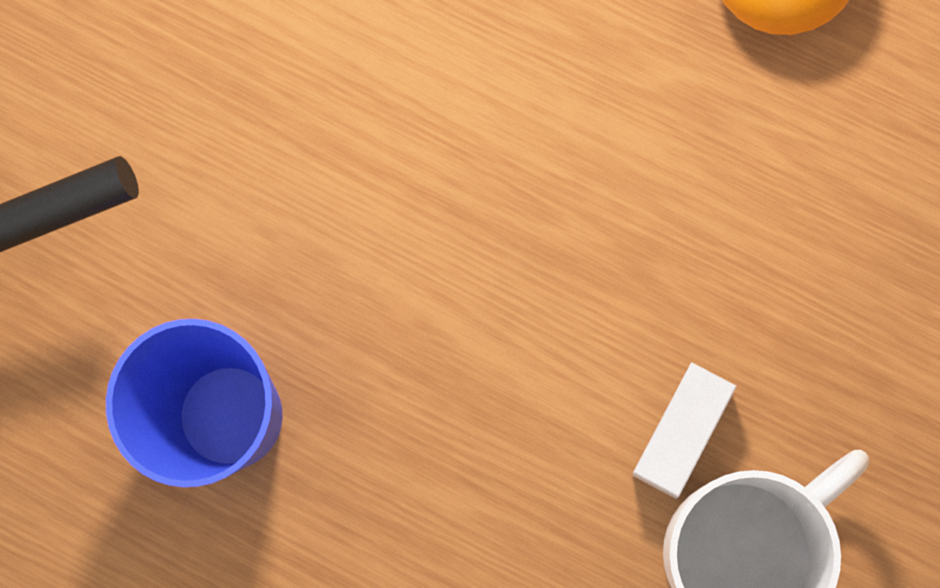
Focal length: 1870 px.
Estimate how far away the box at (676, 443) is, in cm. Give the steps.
True span ≈ 6.3 cm
Opposite edges: (654, 486), (713, 374)
Span in the image = √((713 - 654)² + (486 - 374)²) = 127 px
Depth = focal length · true span / span in the image = 1870 · 6.3 / 127 = 92.8 cm
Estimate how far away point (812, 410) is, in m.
0.967
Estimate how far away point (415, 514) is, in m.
0.975
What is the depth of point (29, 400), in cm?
99.8
